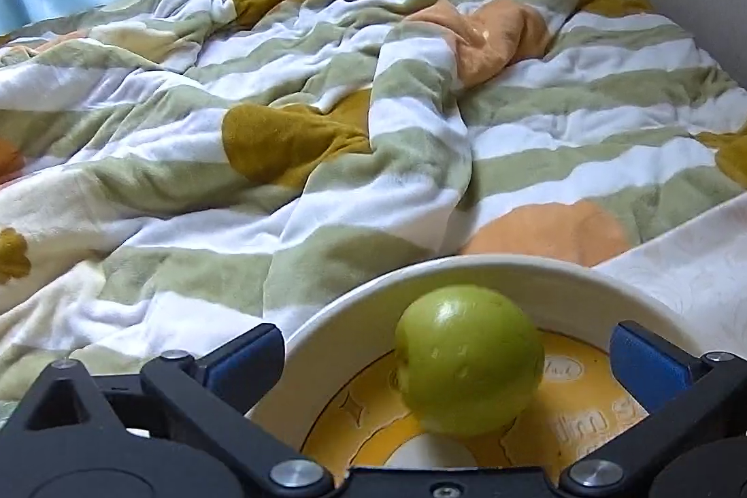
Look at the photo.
* **the large green apple at <467, 352> physical width:** 50 mm.
* **lens-to-large green apple at <467, 352> distance:** 154 mm.
